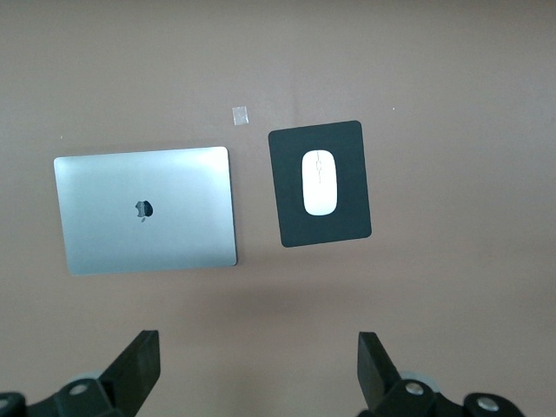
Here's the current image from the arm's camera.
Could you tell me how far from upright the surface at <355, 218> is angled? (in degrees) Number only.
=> 90
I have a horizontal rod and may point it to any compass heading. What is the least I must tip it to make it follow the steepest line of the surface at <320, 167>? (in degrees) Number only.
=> 0
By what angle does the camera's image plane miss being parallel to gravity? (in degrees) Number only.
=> 84
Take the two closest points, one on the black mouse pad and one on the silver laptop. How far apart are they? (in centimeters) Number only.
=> 7.2
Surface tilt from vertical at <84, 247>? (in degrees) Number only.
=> 89
